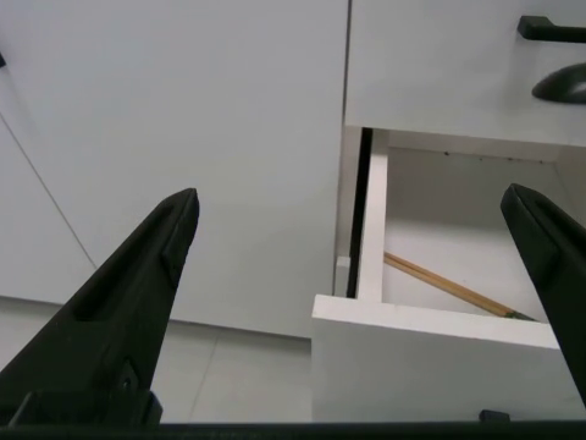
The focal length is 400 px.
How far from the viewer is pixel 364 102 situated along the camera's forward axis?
0.386 meters

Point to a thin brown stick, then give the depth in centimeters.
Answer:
[454,287], 46.5 centimeters

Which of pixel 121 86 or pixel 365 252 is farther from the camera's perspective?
pixel 121 86

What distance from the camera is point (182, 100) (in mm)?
421

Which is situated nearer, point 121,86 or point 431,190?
point 121,86

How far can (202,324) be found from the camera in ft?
2.563

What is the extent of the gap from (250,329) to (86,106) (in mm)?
419

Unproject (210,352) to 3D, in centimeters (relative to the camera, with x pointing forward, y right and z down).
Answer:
(74.1, -14.9, 24.2)

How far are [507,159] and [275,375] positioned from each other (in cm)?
53.9

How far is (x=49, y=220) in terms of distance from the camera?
1.950ft

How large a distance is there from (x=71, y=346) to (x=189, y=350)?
72.3cm

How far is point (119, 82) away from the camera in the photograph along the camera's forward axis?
1.380 feet

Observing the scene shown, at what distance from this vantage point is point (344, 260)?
1.759 feet

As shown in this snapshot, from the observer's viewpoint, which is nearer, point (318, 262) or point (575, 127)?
point (575, 127)

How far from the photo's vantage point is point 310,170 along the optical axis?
44.9cm

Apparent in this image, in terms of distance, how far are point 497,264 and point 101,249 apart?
1.834ft

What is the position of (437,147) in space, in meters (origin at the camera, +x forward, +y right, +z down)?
(0.656, 0.242, -0.121)

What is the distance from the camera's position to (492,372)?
10.38 inches
